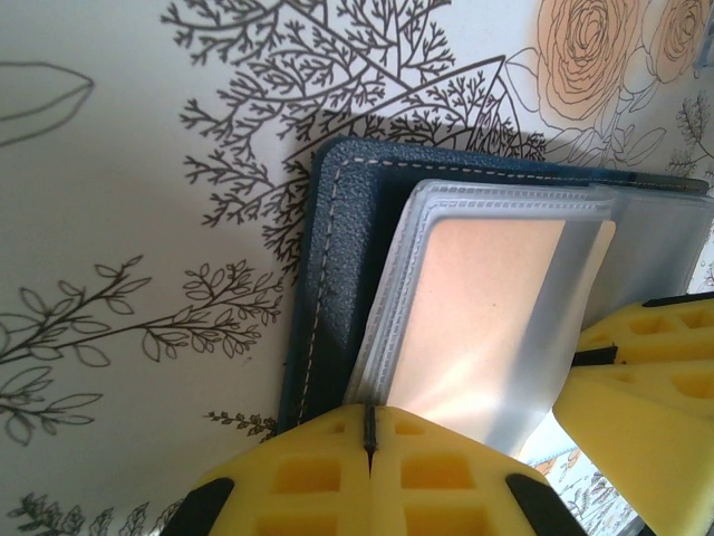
Query: what depth is the point at column 646, row 102 at
Use a full sentence.
Result: The estimated depth of the point at column 646, row 102 from the camera is 120 mm.
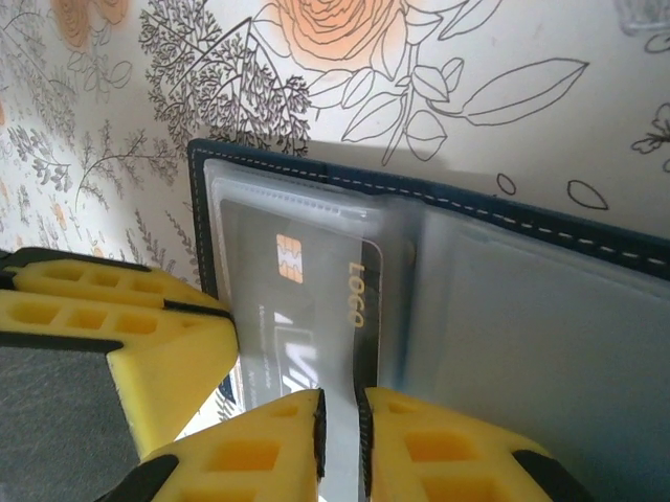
Query: what depth is the point at column 113, row 94 at
Use a full sentence.
Result: The estimated depth of the point at column 113, row 94 from the camera is 166 mm.
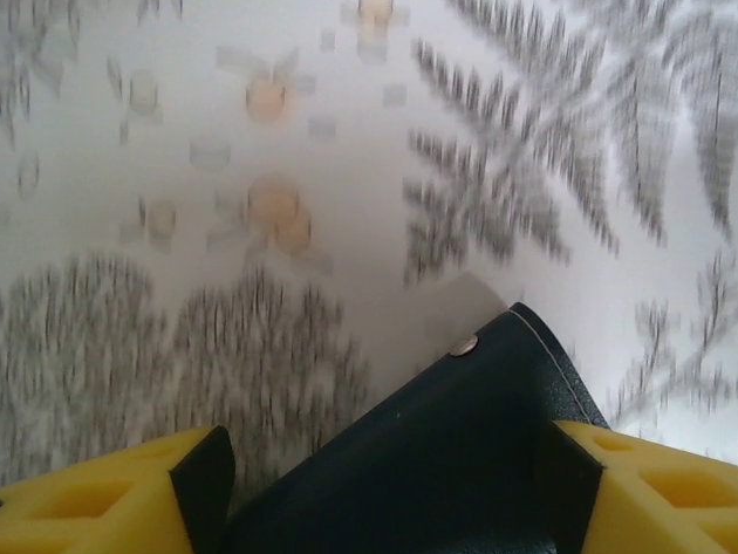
Query: what depth is the point at column 596, row 305 at
Use a full sentence.
Result: The estimated depth of the point at column 596, row 305 from the camera is 108 mm.
